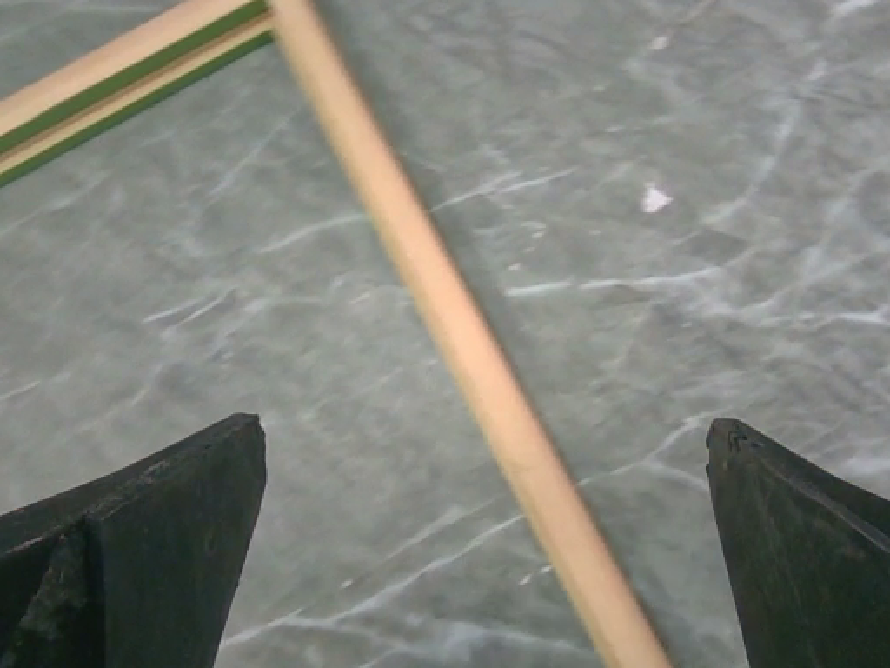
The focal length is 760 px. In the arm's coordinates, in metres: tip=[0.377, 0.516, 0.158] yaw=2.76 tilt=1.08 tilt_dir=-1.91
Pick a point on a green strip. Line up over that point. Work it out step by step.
Green strip: pixel (249, 11)
Spot straight below the gripper: (528, 461)
Offset right in the picture ≈ -0.114 m
Offset up in the picture ≈ 0.185 m
Picture right, in the arm's axes = (cos(yaw), sin(yaw)) = (cos(2.76), sin(2.76)) = (-0.928, 0.372)
Picture up, in the arm's axes = (-sin(yaw), cos(yaw)) = (-0.372, -0.928)
Move = offset right * picture right + offset up * picture up = -0.114 * (-0.928, 0.372) + 0.185 * (-0.372, -0.928) = (0.037, -0.214) m
Target = tip + move = (0.377, 0.516) + (0.037, -0.214) = (0.414, 0.302) m
Length of the move = sqrt(0.037^2 + (-0.214)^2) = 0.217 m
Lined up before the move (within 0.02 m)? 0.217 >= 0.02, so no
